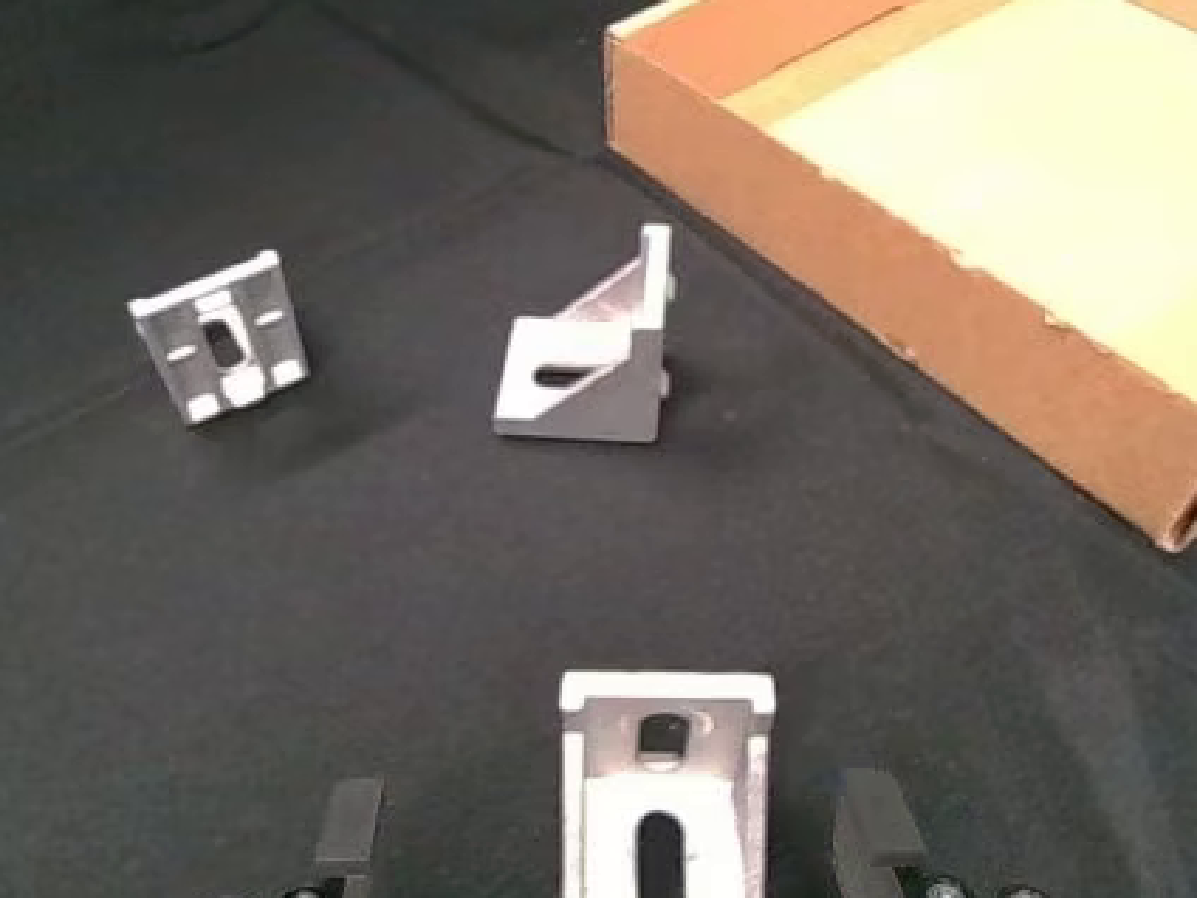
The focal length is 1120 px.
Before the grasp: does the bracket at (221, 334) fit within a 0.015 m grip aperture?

No.

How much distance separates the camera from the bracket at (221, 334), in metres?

Roughly 0.273 m.

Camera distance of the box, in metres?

Roughly 0.345 m.

